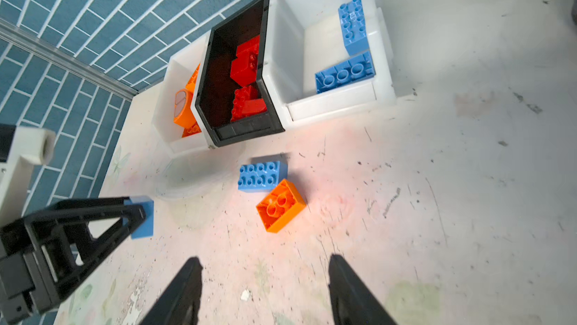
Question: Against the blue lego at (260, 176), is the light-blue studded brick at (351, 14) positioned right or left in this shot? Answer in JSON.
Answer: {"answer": "right"}

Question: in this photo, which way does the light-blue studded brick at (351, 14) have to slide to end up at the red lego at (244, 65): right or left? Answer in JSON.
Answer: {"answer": "left"}

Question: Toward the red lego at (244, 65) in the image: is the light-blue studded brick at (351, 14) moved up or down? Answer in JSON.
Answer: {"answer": "down"}

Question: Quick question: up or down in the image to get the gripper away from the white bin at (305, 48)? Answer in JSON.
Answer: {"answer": "down"}

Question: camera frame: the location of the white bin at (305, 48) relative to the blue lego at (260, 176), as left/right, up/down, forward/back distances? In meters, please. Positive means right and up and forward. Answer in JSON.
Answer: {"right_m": 0.067, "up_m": 0.168, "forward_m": 0.059}

